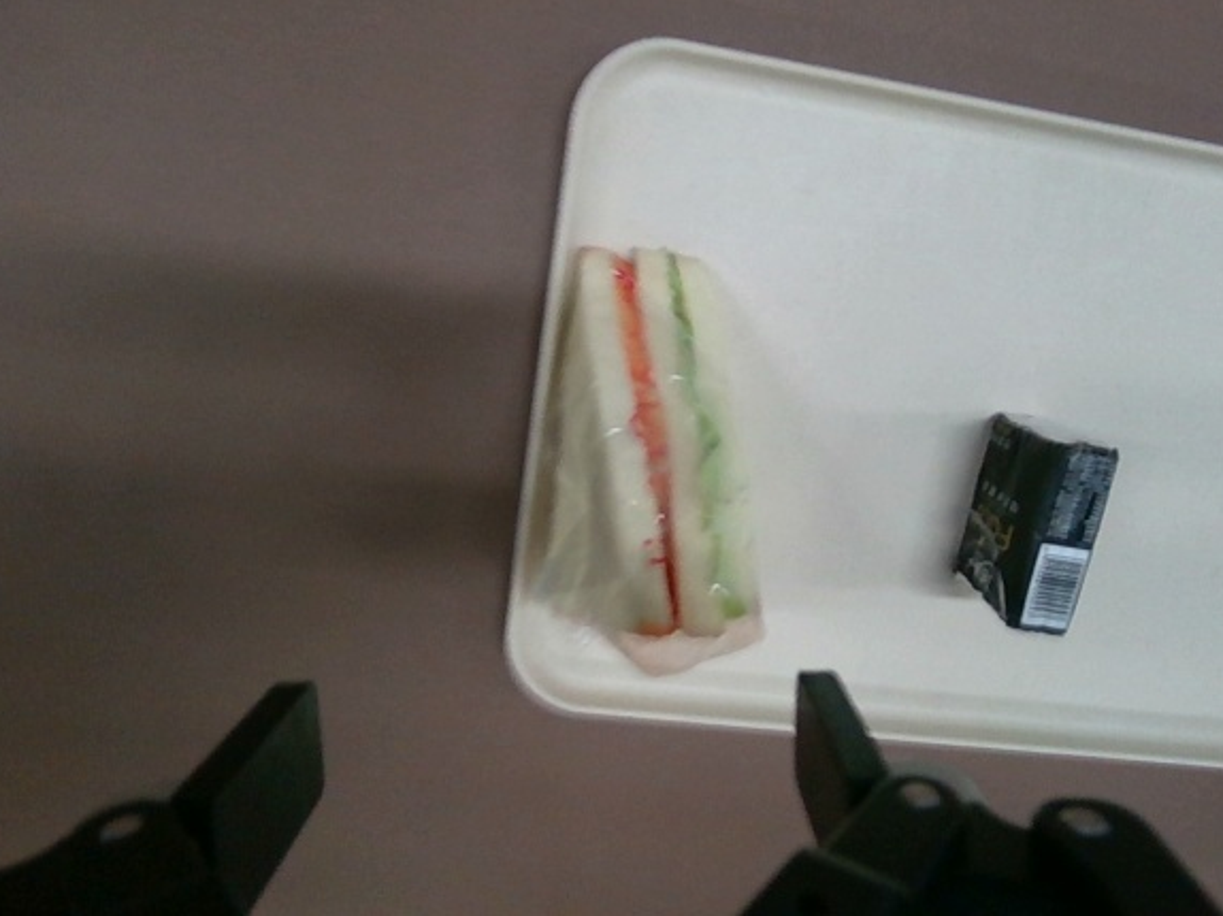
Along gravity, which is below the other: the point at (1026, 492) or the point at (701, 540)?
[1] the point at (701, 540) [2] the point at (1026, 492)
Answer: 2
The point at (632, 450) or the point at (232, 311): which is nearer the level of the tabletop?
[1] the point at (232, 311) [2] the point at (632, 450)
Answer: 1
